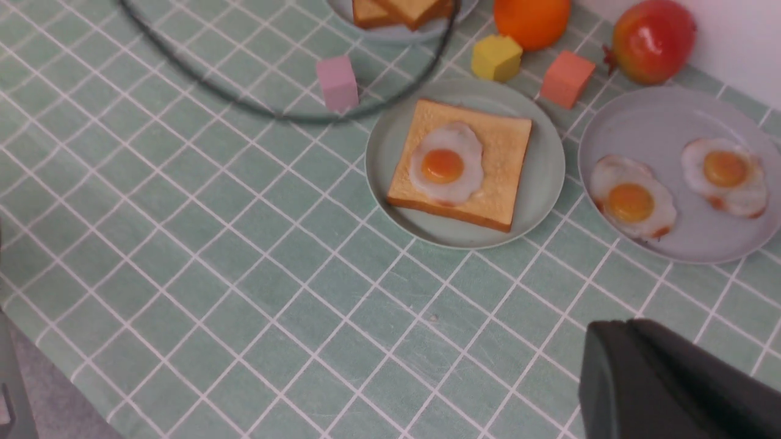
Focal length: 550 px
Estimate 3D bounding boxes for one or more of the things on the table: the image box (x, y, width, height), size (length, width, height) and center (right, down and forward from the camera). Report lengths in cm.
pink block: [316, 55, 43, 57]; [3.6, 3.3, 3.9]; [-5.3, -13.5, 56.4] cm
orange block: [541, 51, 55, 58]; [3.9, 3.8, 3.5]; [17.8, -13.8, 55.8] cm
yellow block: [472, 35, 51, 47]; [4.4, 3.8, 3.6]; [10.8, -16.0, 57.2] cm

